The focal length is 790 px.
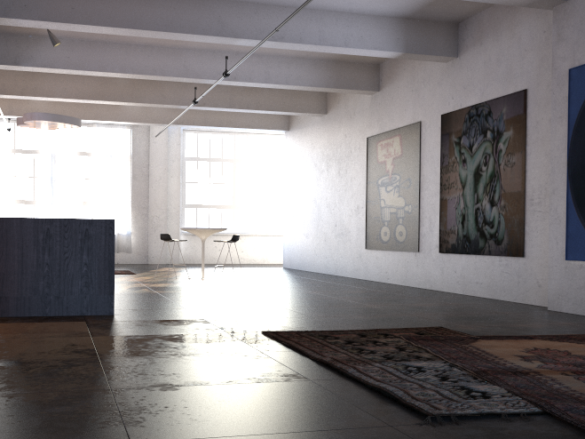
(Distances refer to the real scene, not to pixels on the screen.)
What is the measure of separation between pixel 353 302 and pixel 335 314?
4.96 feet

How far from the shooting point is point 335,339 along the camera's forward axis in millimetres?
6092

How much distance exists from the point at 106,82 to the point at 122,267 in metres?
5.28

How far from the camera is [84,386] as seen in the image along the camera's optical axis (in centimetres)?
417

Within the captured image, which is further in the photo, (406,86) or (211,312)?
(406,86)

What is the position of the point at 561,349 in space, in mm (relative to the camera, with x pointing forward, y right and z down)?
(5556, 1914, 925)

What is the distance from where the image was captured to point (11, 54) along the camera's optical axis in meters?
12.6

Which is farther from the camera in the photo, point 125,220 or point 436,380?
point 125,220

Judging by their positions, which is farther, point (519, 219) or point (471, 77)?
point (471, 77)

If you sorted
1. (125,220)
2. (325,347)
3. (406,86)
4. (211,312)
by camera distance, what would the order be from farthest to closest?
(125,220) → (406,86) → (211,312) → (325,347)

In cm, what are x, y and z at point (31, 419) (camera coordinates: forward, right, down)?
(340, -114, 87)

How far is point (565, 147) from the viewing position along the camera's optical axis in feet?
28.8

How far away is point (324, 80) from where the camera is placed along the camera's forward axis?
14140 mm

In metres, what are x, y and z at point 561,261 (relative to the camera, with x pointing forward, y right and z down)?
(8.80, 3.02, 0.47)

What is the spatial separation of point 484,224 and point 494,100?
1675 mm

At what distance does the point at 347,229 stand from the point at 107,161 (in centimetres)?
839

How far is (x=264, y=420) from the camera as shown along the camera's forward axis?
343 cm

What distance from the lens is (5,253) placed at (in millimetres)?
7598

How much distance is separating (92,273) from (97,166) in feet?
45.6

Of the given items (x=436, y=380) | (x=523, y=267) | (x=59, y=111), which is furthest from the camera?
(x=59, y=111)

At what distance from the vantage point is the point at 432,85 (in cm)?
1241

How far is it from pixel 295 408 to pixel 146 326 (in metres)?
3.48

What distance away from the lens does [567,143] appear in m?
8.72
